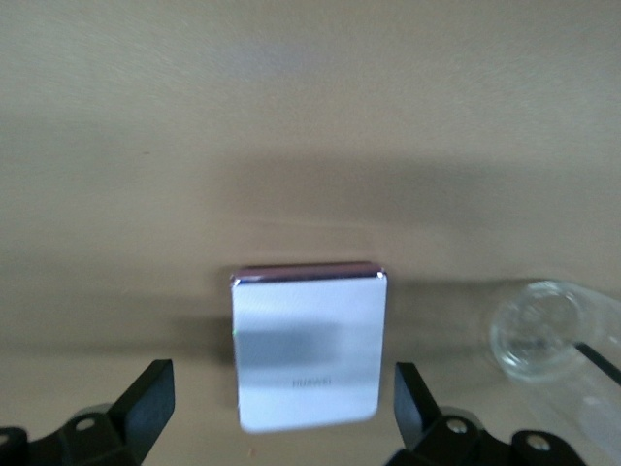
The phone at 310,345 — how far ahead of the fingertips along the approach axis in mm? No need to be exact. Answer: Along the tool axis, the phone at 310,345 sits beyond the tool tip by 29 millimeters.
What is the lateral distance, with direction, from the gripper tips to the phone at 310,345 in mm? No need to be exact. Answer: The arm's lateral step to align the jaws with the phone at 310,345 is 10 millimeters right.
